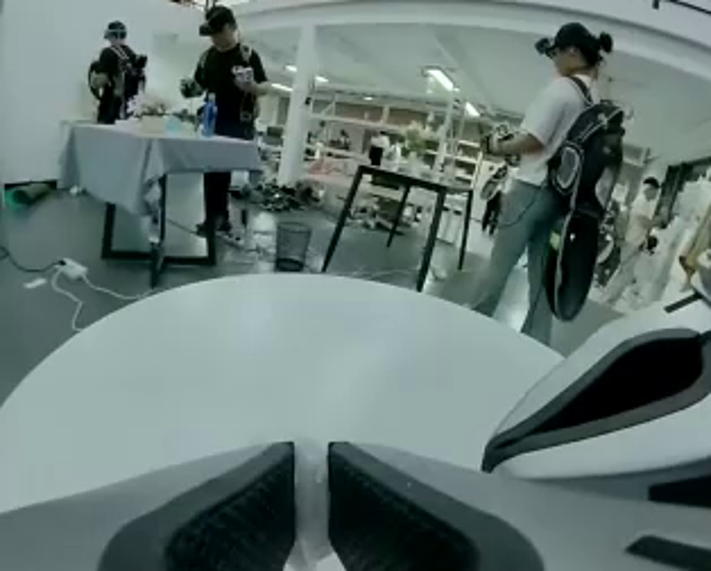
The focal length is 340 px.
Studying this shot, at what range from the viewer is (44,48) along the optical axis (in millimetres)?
2211

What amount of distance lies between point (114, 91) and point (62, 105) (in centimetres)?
77.8

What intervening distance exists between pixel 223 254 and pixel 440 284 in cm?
176.2

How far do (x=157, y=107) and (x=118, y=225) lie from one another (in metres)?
1.411

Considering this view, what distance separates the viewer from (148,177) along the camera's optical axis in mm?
1194

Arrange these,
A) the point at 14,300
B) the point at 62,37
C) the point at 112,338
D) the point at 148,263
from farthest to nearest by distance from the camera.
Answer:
the point at 62,37 → the point at 148,263 → the point at 14,300 → the point at 112,338

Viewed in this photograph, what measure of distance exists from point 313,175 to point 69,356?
16.812 ft

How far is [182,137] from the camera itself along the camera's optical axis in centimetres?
133.6

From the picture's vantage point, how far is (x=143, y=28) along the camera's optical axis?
3206 millimetres

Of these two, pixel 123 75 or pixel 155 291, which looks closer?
pixel 155 291

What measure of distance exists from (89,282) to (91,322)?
0.419 meters

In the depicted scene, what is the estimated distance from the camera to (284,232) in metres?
2.243

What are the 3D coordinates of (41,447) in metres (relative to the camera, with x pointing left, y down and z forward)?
(0.173, 0.094, 0.137)

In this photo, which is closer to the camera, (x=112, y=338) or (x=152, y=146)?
(x=112, y=338)

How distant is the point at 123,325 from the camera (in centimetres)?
23.9

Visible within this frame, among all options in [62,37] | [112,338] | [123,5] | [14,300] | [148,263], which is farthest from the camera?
[123,5]

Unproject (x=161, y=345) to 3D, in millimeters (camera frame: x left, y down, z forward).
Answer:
(150, 48, 241)

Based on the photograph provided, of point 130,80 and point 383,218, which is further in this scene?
point 383,218

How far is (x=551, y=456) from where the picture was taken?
102 millimetres

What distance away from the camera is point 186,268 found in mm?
1919

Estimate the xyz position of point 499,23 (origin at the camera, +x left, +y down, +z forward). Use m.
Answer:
(-1.649, -2.821, 3.123)

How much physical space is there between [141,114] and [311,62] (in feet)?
12.638

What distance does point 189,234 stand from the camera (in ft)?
8.045
